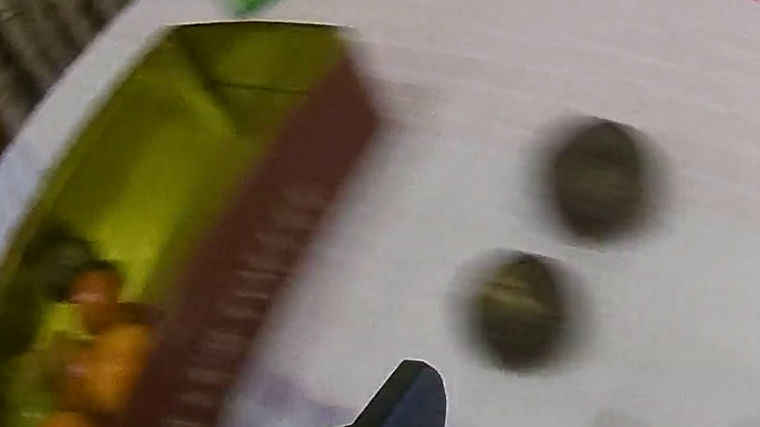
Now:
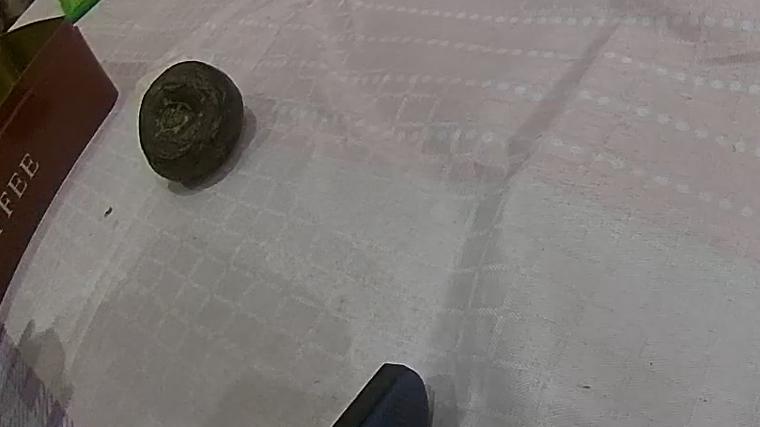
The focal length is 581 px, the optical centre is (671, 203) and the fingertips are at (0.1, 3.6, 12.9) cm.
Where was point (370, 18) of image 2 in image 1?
[740, 87]
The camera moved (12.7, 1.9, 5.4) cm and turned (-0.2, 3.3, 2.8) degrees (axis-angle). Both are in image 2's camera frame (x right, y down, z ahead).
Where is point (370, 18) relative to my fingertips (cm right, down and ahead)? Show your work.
Same point in image 1: (740, 87)
Lens distortion: too large to triangulate
Depth by eye ≈ 19.2 cm
Right of the camera ≈ -11.5 cm
Down from the camera ≈ -7.1 cm
Offset = (right, down, depth) - fingertips = (-11.5, -7.1, 19.2) - (0.1, 3.6, 12.9) = (-11.6, -10.7, 6.3) cm
Is that point where the fingertips would close? no
